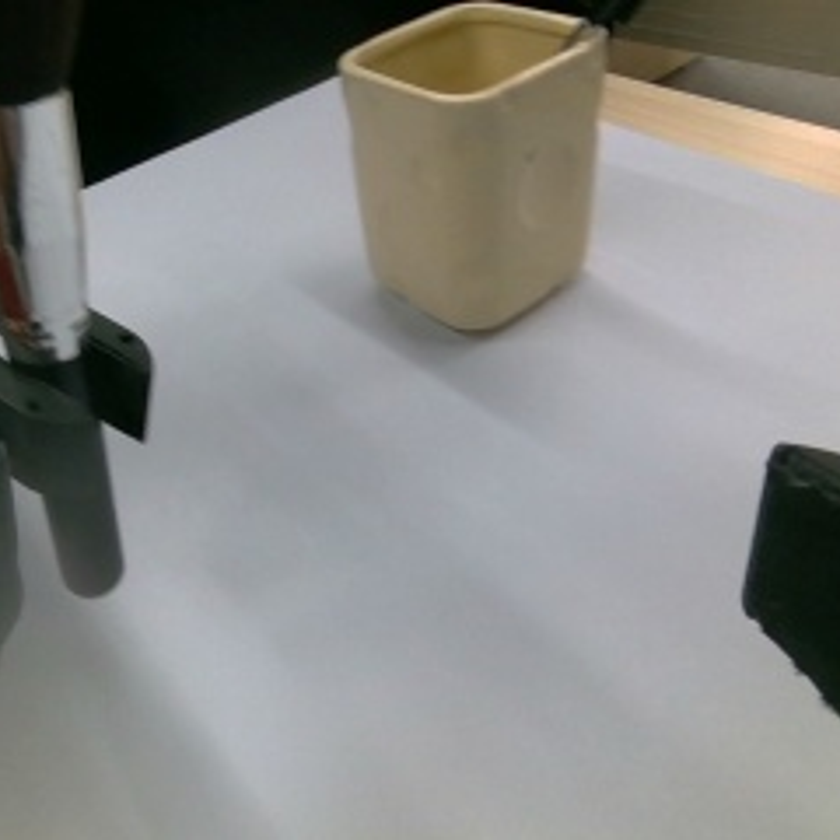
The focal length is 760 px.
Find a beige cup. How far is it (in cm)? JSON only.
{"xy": [456, 166], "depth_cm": 27.5}
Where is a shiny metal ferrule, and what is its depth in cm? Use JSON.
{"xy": [15, 148], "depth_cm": 12.3}
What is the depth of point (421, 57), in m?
0.32
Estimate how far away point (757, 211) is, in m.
0.36
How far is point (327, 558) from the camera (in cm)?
26.5
